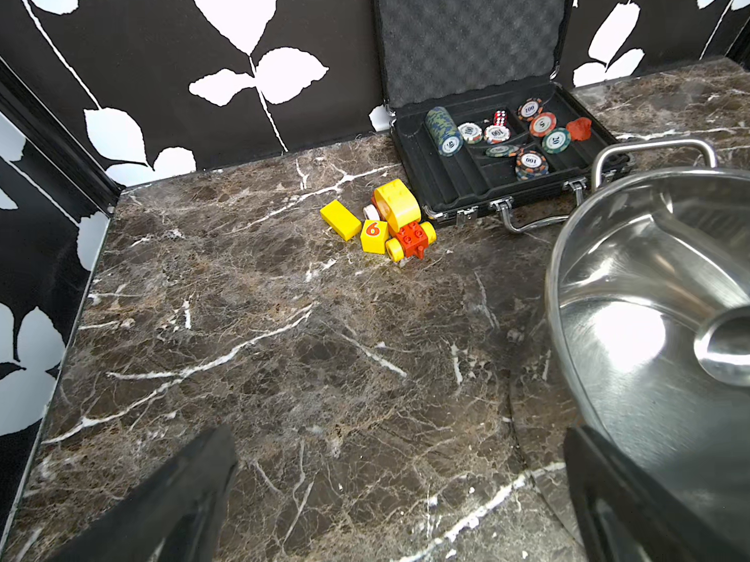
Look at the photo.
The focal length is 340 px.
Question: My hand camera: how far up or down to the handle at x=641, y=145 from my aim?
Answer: 1.3 inches up.

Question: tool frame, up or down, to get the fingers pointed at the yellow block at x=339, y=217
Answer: Down.

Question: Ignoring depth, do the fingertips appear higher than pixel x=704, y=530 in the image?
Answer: Yes.

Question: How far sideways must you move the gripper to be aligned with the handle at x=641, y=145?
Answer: 7.7 inches to the right.

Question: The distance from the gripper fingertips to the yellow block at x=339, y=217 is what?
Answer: 15.3 inches.

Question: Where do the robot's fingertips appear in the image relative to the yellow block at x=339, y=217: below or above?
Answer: Below.

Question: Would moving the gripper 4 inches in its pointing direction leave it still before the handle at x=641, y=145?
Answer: Yes.

